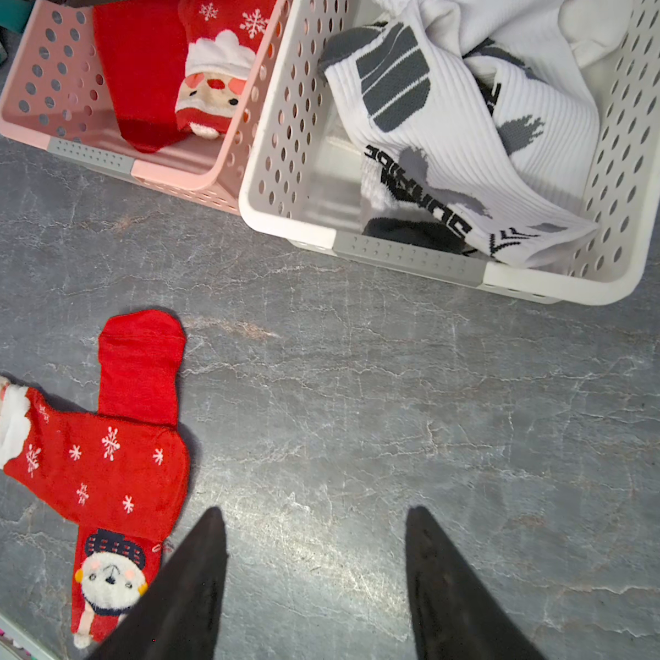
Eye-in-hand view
Robot, is the white basket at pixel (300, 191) under 40 centimetres from your finger tips? Reply YES or NO.
Answer:
YES
